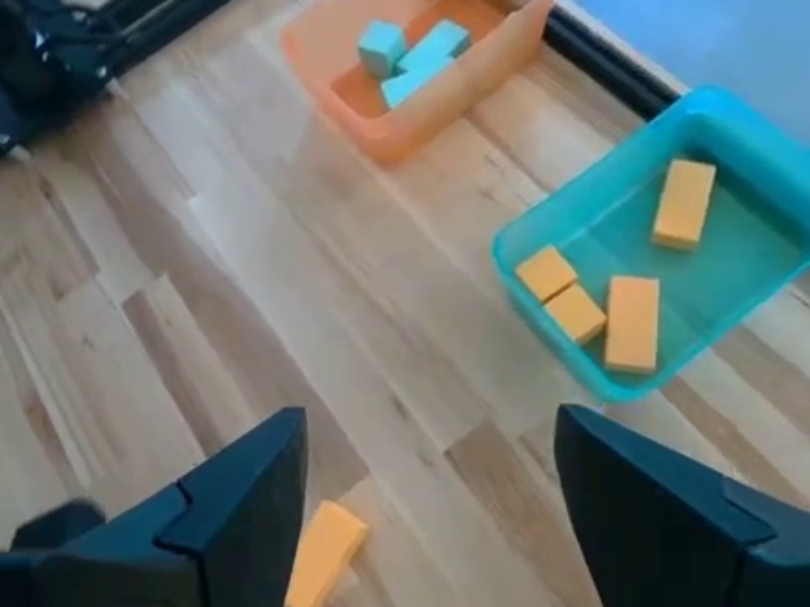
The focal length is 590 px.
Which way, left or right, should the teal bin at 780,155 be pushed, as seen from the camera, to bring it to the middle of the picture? left
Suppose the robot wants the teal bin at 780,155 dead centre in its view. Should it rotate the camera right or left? right
